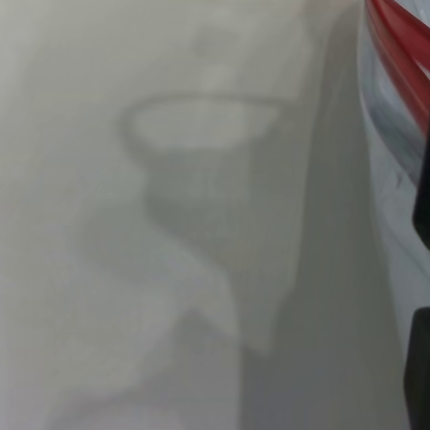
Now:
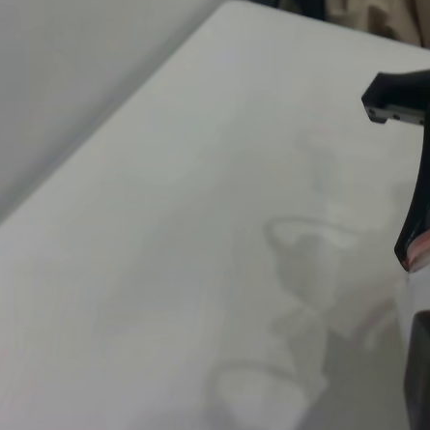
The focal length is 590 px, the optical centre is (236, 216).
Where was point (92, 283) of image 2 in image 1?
out of view
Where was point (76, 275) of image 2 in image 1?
out of view
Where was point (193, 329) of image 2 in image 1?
out of view
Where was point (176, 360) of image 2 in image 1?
out of view
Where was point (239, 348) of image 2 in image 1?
[58, 190]
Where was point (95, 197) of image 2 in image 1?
out of view
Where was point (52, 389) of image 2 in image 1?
out of view
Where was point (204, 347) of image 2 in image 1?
[7, 197]
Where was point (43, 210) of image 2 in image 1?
out of view
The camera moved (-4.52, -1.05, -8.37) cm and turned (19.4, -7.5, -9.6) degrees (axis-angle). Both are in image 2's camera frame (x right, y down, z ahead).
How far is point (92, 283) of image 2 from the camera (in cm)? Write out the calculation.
In image 1: out of view, so can't triangulate
Estimated depth ≈ 33.5 cm
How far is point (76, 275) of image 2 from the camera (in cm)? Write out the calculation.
In image 1: out of view, so can't triangulate
Estimated depth ≈ 33.8 cm
